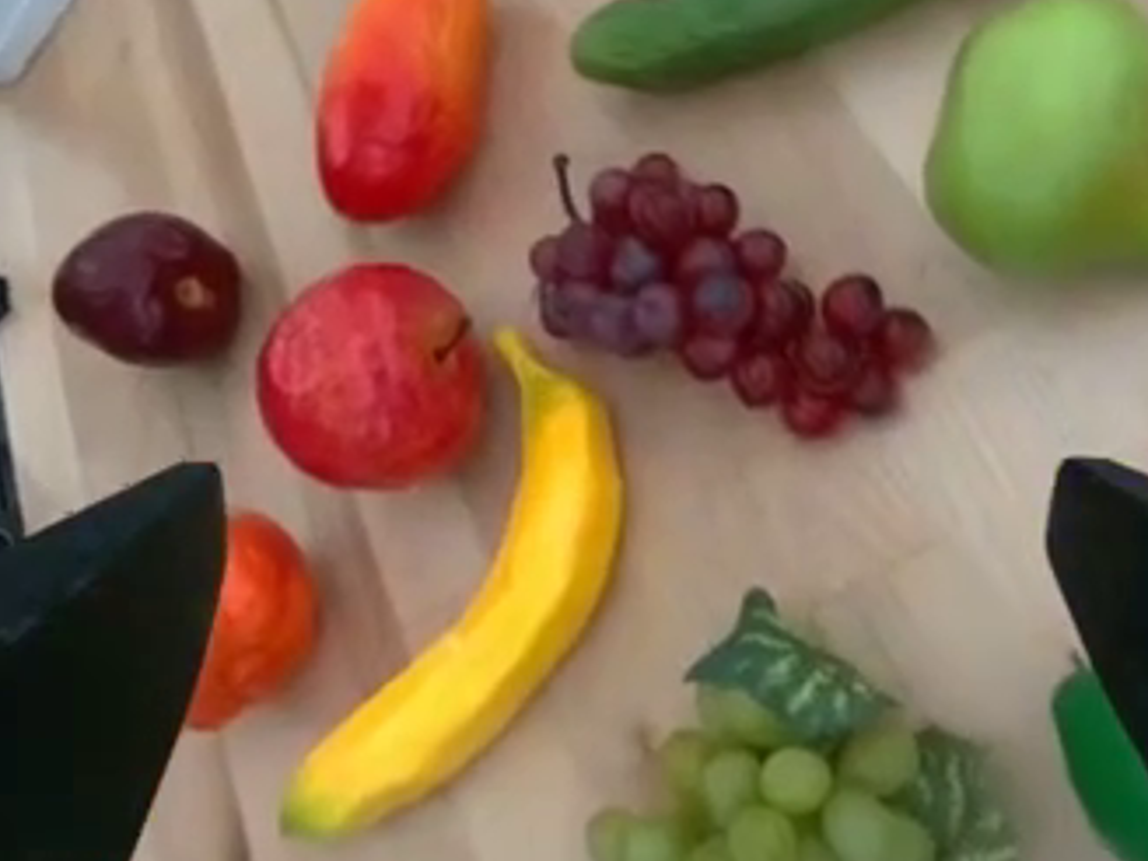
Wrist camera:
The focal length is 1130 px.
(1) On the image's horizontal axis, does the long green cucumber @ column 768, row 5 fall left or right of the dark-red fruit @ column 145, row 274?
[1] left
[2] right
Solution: [2]
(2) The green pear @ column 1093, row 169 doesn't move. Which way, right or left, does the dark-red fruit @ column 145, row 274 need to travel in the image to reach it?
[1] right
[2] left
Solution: [1]
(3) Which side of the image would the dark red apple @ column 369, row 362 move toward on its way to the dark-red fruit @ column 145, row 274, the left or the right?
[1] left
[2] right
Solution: [1]
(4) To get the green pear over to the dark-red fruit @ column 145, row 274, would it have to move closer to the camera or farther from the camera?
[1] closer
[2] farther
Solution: [2]
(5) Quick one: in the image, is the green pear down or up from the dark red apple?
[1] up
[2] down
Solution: [1]
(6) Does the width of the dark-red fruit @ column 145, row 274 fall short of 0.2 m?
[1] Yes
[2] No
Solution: [1]
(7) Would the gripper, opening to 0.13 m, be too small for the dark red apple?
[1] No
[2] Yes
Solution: [1]
